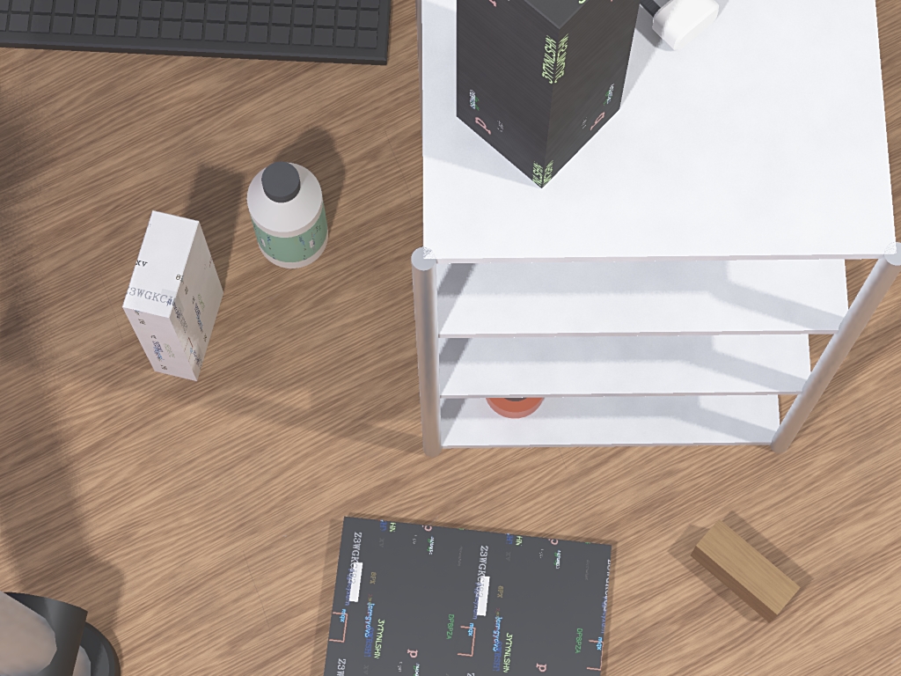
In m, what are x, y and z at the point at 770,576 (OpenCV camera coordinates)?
(0.250, 0.186, 1.547)

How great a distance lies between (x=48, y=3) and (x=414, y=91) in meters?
0.329

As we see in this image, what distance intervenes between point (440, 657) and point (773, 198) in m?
0.525

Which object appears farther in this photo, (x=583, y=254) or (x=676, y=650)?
(x=676, y=650)

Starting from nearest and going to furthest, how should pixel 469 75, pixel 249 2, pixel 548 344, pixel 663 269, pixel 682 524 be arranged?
pixel 469 75 → pixel 663 269 → pixel 548 344 → pixel 682 524 → pixel 249 2

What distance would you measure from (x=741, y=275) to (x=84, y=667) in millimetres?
582

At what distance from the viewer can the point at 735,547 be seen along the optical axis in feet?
5.098

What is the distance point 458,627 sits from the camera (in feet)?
5.102

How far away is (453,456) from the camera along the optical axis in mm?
1617

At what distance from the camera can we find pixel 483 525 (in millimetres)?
1600

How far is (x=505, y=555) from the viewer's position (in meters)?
1.572

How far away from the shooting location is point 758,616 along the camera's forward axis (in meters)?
1.576

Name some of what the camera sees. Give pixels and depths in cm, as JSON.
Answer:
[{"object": "block", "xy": [744, 570], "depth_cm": 154.8}]

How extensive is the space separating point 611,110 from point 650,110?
0.029 m

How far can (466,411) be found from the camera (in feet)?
5.315

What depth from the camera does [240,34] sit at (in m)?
1.715

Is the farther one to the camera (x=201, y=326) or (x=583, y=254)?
(x=201, y=326)

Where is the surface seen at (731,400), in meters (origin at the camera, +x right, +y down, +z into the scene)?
(0.231, 0.051, 1.622)
